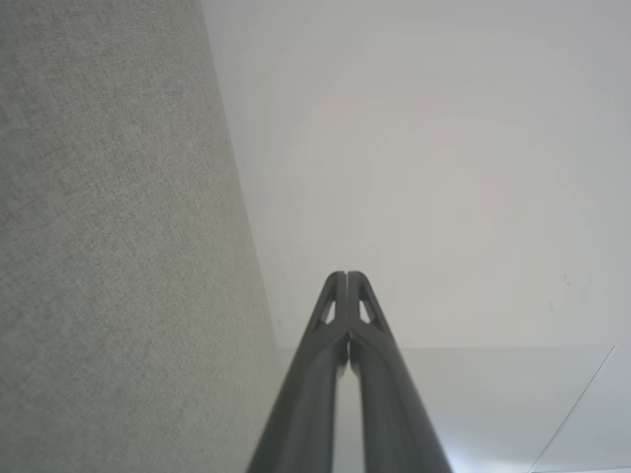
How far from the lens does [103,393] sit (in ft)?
0.577

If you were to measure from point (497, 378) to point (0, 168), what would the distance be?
1031 millimetres

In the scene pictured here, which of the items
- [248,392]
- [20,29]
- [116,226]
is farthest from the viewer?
[248,392]

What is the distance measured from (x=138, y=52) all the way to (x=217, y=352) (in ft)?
0.760

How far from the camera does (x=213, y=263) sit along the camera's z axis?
28.7cm

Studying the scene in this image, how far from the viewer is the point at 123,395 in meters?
0.189

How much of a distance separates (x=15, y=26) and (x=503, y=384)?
1.089 meters

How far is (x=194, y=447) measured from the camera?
0.837 feet

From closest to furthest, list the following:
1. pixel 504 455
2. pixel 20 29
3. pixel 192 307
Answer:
pixel 20 29, pixel 192 307, pixel 504 455

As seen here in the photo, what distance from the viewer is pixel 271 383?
452 millimetres

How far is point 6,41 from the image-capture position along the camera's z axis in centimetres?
12.7

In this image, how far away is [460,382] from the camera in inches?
34.37

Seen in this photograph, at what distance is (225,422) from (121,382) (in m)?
0.147

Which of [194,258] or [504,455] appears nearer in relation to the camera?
[194,258]

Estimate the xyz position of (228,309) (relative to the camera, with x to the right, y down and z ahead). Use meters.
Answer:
(-0.081, 0.068, 0.311)

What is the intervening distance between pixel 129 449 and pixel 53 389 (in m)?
0.068

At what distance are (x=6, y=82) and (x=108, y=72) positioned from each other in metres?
0.058

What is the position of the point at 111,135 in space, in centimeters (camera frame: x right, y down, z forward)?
(-11.0, -5.5, 18.1)

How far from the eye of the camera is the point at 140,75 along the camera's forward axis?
0.663 ft

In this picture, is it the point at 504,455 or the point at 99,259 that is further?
the point at 504,455

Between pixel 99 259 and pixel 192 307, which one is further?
pixel 192 307

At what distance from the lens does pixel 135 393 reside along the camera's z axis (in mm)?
197

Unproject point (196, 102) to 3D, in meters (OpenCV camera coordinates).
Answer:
(-0.097, -0.109, 0.266)
